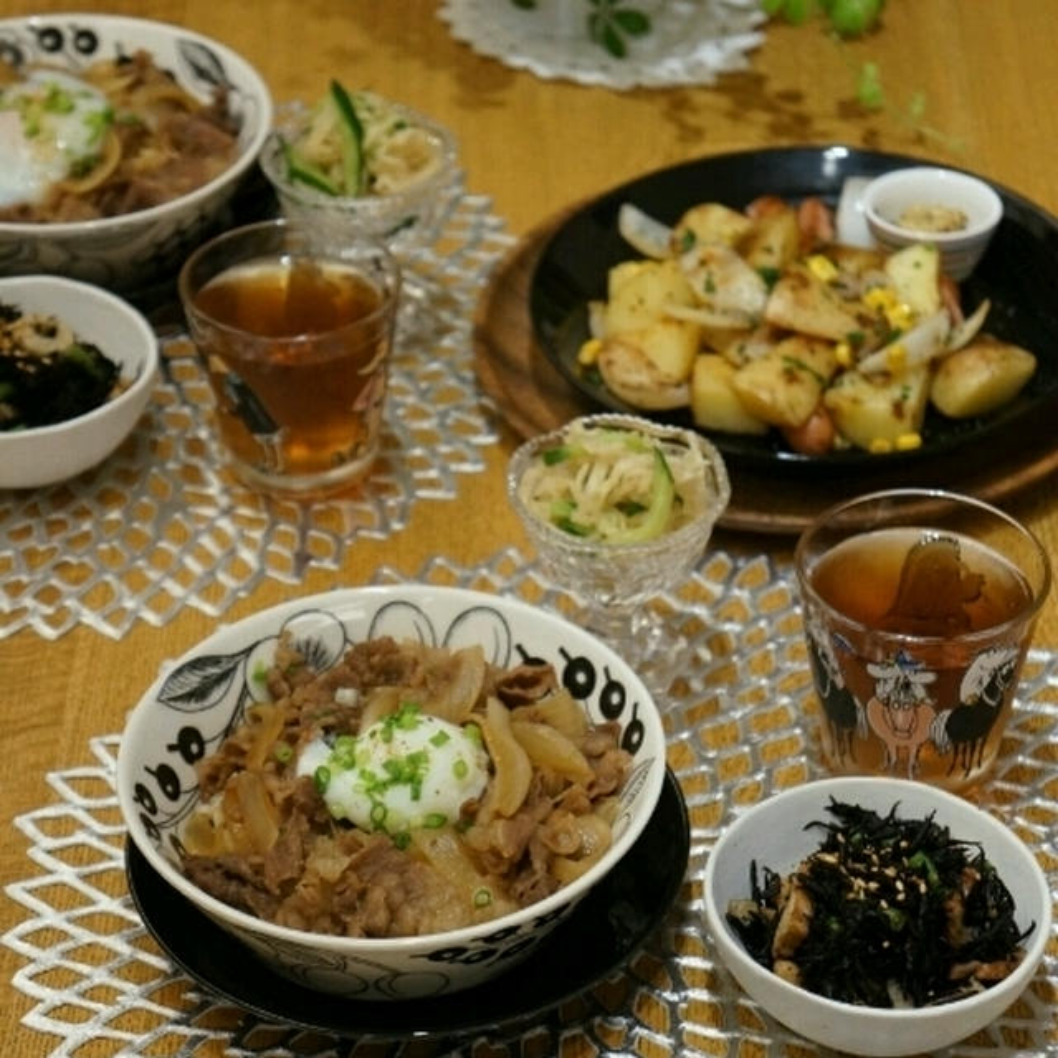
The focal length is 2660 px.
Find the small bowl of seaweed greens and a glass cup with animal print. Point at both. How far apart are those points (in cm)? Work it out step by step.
Small bowl of seaweed greens: at (876, 913), depth ≈ 81.6 cm
Glass cup with animal print: at (918, 632), depth ≈ 91.9 cm
Offset in the image plane ≈ 8.7 cm
Depth offset = 91.9 − 81.6 = 10.3 cm
Total distance = √(offset in the image plane² + depth offset²) = √(8.7² + 10.3²) = 13.5 cm
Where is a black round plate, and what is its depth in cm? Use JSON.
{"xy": [443, 1014], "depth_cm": 82.3}
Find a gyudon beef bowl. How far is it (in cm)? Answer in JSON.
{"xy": [390, 784], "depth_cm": 84.7}
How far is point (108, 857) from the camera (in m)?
0.913
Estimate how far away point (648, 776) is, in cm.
85.7
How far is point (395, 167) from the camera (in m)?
1.183
